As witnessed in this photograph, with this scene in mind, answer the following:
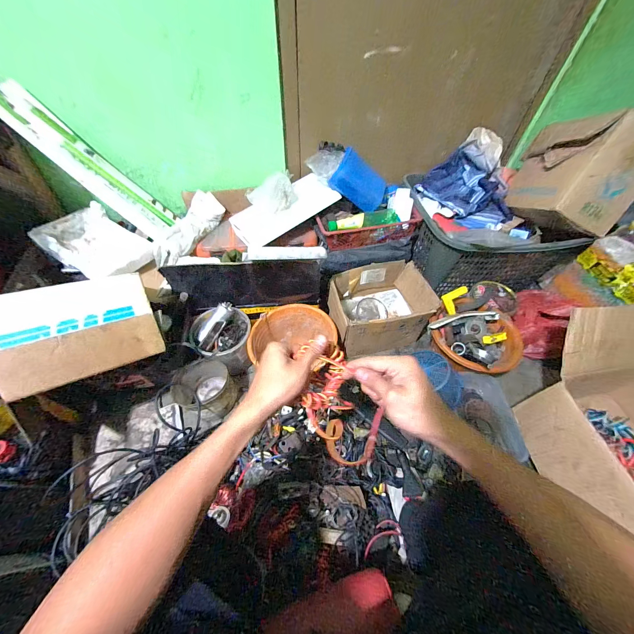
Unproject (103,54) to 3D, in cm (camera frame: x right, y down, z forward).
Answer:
(-50.1, -61.4, 63.3)

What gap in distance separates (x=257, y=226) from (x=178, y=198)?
12.33 inches

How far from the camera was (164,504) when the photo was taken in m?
0.26

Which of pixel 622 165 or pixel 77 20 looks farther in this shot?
pixel 622 165

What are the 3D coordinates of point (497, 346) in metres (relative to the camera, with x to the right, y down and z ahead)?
(0.536, 0.088, 0.800)

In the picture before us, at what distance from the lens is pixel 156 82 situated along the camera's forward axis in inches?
26.67

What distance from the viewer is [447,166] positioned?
982 mm

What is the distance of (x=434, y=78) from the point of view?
79.9 centimetres

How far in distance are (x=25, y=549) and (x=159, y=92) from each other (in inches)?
42.95

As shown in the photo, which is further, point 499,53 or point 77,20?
point 499,53

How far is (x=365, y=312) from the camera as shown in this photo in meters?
0.96

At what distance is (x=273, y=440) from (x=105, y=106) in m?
0.95

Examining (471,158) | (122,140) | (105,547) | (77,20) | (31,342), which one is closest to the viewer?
(105,547)

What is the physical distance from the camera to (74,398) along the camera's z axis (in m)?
0.67

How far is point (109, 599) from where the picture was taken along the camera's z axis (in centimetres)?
21.5

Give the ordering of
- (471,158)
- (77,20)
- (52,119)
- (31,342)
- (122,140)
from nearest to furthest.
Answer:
(31,342) < (77,20) < (52,119) < (122,140) < (471,158)

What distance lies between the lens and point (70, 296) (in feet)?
1.80

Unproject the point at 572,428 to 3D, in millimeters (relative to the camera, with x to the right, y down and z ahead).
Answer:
(578, 251, 610)

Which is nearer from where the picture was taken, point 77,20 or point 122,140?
point 77,20

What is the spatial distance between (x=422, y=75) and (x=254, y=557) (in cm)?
129.1

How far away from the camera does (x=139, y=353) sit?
0.60 m

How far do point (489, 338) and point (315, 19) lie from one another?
37.06 inches

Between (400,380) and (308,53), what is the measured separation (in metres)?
0.86
